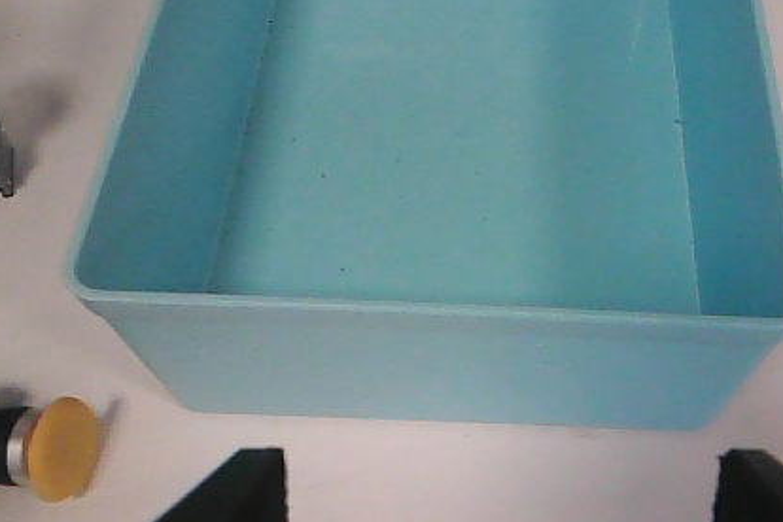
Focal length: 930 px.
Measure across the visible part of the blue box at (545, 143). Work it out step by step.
Actual size: about 23.4 cm
Edges: (114, 143), (782, 143)
Size in pixels = 782 - 114 = 668 px
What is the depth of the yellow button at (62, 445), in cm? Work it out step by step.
Actual size: about 3.7 cm
Edges: (62, 398), (62, 498)
Size in pixels = 498 - 398 = 100 px
Depth = focal length * actual size / size in pixels = 930 * 3.7 / 100 = 34.4 cm
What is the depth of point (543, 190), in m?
0.439
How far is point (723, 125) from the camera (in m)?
0.394
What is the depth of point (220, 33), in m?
0.420
